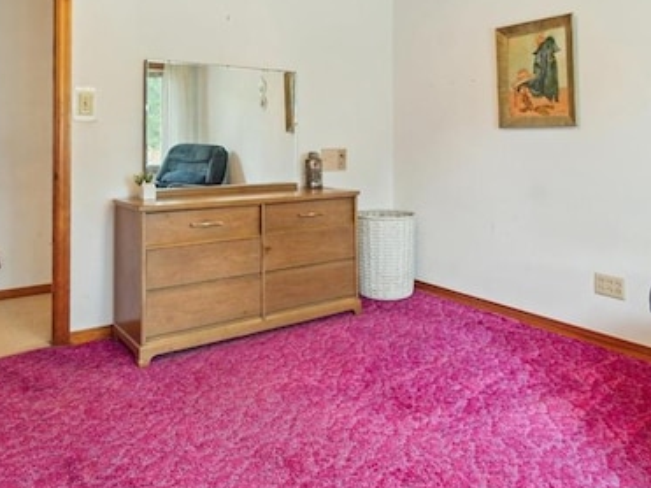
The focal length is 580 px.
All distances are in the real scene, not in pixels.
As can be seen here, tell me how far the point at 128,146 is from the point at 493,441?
238 cm

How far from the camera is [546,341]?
310 cm

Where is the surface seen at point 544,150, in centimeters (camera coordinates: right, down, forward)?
(124, -53, 324)

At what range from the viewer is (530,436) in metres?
2.13

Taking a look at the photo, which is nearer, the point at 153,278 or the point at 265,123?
the point at 153,278

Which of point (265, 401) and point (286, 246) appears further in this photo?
point (286, 246)

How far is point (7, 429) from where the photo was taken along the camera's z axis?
2.24 meters

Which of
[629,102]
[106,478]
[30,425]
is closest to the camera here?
[106,478]

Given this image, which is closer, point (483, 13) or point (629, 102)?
point (629, 102)

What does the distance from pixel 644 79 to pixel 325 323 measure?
2110 millimetres

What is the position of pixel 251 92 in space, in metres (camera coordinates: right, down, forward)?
(-0.46, -0.95, 3.62)

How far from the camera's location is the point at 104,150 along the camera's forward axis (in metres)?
3.17

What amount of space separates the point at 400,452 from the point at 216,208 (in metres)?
1.56

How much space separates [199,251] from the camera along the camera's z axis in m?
2.97

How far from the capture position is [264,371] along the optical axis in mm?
2763

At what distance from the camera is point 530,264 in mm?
3400

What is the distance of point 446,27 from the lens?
3.76 m

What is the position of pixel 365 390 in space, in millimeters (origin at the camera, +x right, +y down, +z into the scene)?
(175, 623, 2543)

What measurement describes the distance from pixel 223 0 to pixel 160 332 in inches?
77.7

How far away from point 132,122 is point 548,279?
8.20 ft

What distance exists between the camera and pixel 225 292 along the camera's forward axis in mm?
3084

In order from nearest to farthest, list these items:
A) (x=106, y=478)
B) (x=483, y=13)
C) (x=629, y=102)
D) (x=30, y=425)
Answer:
(x=106, y=478)
(x=30, y=425)
(x=629, y=102)
(x=483, y=13)

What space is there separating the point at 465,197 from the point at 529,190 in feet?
1.60
